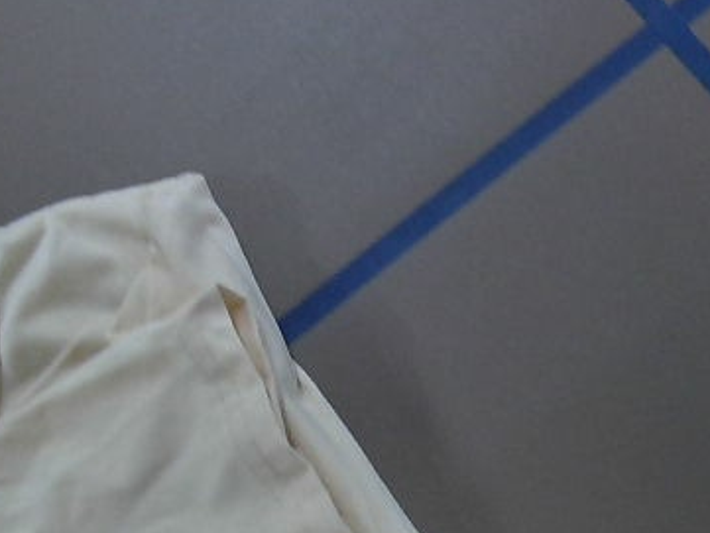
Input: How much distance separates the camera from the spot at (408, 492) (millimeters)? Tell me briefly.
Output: Roughly 310 mm from the viewpoint.
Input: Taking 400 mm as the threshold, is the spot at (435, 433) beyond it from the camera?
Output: no
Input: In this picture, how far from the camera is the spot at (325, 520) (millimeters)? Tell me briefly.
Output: About 302 mm from the camera.
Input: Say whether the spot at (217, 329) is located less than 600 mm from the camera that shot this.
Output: yes
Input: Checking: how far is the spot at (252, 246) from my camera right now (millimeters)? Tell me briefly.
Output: 336 mm from the camera.
